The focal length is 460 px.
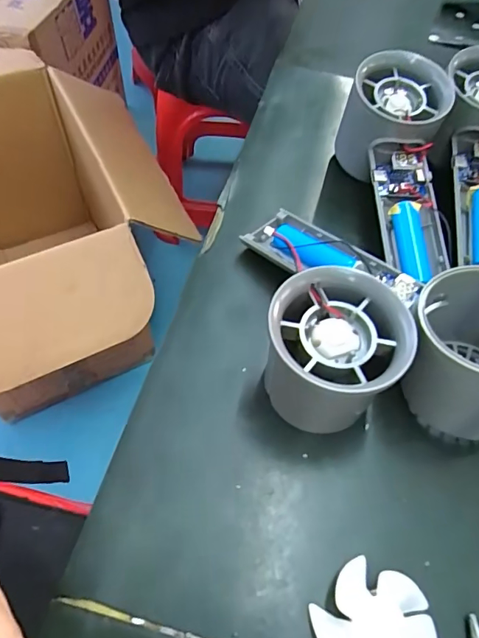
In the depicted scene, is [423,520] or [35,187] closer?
[423,520]

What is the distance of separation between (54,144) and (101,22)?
0.426 m

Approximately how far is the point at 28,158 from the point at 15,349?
2.008 feet

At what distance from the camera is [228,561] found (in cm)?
18.4

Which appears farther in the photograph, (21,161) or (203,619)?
(21,161)

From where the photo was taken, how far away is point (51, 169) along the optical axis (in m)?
1.080

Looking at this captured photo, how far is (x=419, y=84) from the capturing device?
0.271m

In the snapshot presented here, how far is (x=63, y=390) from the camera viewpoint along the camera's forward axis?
3.107ft

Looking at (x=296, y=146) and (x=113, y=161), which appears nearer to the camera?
(x=296, y=146)

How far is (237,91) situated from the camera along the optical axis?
790mm

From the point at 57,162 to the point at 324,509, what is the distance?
108.0cm

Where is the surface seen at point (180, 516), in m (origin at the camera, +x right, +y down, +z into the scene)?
(-0.024, 0.081, 0.192)

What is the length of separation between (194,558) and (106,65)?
4.686 ft

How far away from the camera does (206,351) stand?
226 millimetres

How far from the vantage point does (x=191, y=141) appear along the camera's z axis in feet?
4.492

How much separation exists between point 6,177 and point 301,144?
971mm

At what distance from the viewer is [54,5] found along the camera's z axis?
41.15 inches

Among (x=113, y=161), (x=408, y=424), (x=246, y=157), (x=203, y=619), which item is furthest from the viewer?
(x=113, y=161)

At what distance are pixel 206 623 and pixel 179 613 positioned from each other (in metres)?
0.011

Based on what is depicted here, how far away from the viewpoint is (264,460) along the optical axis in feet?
0.678

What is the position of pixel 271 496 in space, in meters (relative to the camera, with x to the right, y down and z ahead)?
(0.014, 0.076, 0.198)

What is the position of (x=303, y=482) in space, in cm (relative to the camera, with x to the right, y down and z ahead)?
(2.8, 7.1, 20.1)

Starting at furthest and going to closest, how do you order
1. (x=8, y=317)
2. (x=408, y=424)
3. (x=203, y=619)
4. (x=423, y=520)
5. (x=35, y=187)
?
(x=35, y=187) > (x=8, y=317) > (x=408, y=424) > (x=423, y=520) > (x=203, y=619)
